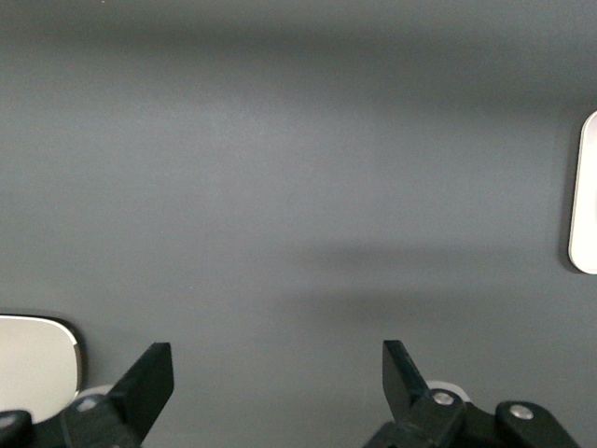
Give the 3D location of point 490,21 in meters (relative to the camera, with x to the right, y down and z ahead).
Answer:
(0.239, -0.261, 0.453)

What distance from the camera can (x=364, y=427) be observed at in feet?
1.719

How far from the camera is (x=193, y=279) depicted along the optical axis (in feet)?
1.630

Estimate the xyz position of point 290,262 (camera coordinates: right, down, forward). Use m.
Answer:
(-0.015, 0.047, 0.493)

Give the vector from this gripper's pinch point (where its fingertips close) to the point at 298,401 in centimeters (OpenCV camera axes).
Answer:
(0.7, 18.9, 35.5)

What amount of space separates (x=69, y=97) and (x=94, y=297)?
26.9 cm

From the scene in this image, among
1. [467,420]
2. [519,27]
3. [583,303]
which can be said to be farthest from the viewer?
[583,303]

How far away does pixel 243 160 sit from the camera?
1.562ft

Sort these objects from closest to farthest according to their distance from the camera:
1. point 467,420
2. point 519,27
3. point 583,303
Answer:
1. point 467,420
2. point 519,27
3. point 583,303

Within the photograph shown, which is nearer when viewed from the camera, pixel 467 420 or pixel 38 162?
pixel 467 420

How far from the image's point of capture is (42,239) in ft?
1.607

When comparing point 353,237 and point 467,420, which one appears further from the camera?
point 353,237

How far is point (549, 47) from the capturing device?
1.498ft

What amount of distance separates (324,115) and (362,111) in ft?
0.163

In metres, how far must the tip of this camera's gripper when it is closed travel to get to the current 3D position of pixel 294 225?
0.329

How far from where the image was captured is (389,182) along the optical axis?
47.9cm

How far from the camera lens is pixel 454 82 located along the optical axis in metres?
0.463

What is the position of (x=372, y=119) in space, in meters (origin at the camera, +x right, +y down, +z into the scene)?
(0.093, -0.140, 0.469)

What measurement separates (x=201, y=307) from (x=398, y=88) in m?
0.394

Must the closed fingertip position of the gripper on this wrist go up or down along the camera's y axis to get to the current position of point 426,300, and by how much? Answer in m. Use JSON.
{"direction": "down", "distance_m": 0.038}

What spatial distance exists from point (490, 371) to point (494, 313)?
86 mm

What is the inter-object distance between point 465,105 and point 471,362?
35.4 centimetres

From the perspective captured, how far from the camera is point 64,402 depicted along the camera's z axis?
48.1 centimetres

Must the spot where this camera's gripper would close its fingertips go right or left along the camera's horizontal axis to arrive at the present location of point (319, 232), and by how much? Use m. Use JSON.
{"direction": "right", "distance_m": 0.035}

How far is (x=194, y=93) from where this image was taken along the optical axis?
0.466 meters

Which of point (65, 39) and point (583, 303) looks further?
point (583, 303)

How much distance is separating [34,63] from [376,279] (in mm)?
530
